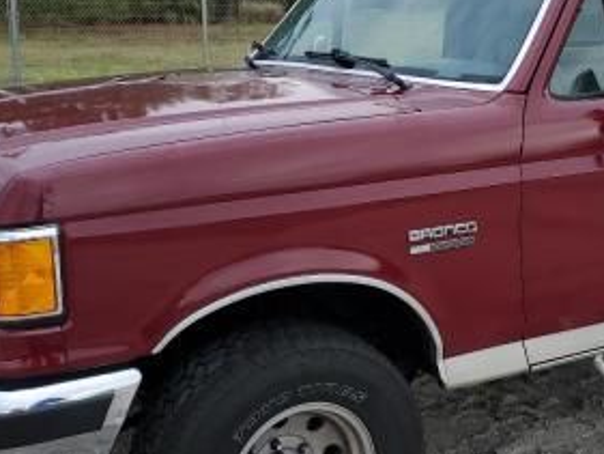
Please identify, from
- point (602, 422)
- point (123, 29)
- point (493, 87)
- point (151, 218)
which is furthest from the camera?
point (123, 29)

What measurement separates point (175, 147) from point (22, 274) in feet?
1.64

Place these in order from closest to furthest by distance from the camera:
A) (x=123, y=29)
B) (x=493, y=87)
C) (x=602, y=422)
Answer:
1. (x=493, y=87)
2. (x=602, y=422)
3. (x=123, y=29)

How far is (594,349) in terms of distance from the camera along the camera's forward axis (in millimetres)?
3754

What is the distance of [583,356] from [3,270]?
1883mm

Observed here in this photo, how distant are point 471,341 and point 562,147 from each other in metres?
0.67

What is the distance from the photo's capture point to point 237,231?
3.06 m

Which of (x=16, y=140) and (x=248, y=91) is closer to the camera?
(x=16, y=140)

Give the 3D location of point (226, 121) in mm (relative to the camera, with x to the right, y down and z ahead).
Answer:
(-209, -297, 3279)

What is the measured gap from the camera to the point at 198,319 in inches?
122

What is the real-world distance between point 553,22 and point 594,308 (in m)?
0.95

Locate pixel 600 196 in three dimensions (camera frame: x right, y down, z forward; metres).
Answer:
(0.97, -0.10, 3.63)

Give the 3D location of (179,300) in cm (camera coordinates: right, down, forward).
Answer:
(-31, 19, 302)

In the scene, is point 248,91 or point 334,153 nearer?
point 334,153

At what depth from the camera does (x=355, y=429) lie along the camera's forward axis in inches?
130

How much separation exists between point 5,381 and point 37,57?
58.1ft

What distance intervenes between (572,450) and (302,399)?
63.7 inches

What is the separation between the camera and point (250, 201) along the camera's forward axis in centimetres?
307

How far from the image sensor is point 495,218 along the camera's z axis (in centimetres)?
343

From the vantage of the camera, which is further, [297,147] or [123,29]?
[123,29]

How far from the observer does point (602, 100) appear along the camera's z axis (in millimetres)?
3648

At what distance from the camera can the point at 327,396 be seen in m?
3.21

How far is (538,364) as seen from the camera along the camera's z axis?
3.65m
